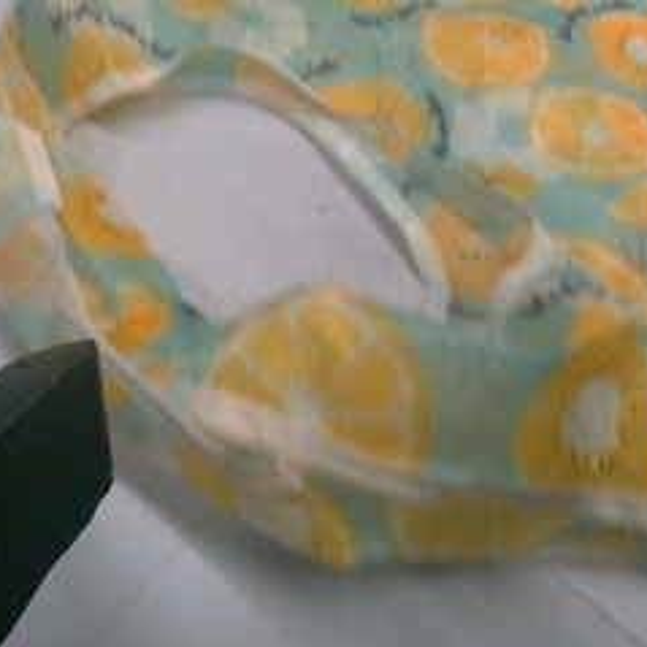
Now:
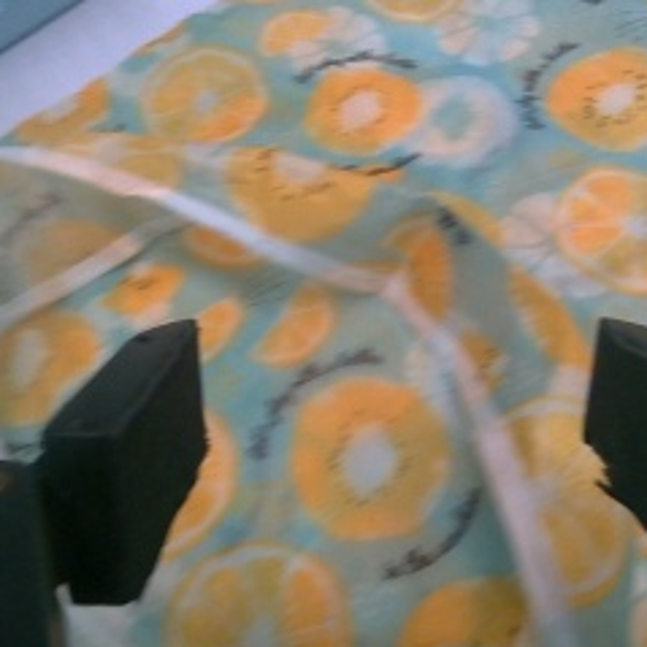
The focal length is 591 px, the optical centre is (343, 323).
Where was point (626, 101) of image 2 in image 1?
out of view
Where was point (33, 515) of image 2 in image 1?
on the gripper
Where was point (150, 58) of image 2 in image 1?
out of view
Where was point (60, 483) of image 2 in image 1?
on the gripper
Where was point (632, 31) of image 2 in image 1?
out of view
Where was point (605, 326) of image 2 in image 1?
on the gripper
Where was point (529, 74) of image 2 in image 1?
out of view
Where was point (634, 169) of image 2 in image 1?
out of view
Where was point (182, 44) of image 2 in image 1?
out of view
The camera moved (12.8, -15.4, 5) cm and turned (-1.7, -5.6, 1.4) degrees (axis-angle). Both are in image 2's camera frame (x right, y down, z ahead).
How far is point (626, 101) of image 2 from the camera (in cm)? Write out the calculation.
Match in image 1: out of view, so can't triangulate
Depth by eye ≈ 21.2 cm
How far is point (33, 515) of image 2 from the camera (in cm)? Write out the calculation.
Match in image 1: it moves with the camera, so can't triangulate
Depth by eye ≈ 6.1 cm
